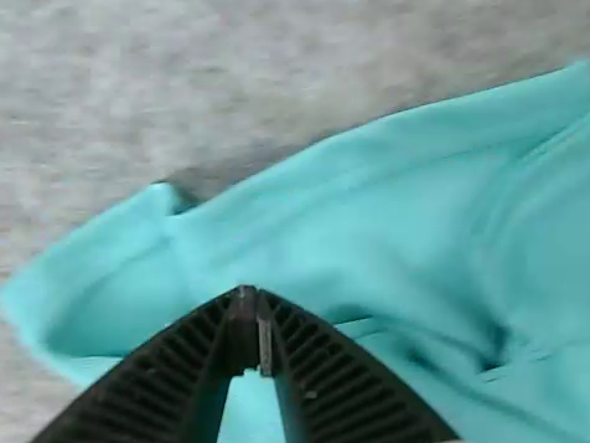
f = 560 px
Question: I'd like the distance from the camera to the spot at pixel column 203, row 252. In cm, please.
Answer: 16.7cm.

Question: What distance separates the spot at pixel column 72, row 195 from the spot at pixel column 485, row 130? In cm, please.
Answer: 12.2cm.

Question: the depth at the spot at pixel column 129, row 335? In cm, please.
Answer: 17.7cm.

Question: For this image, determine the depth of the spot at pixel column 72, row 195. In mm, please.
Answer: 170mm.

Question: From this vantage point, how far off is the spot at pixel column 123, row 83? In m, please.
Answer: 0.156m.

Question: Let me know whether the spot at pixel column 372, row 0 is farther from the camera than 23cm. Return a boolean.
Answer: False

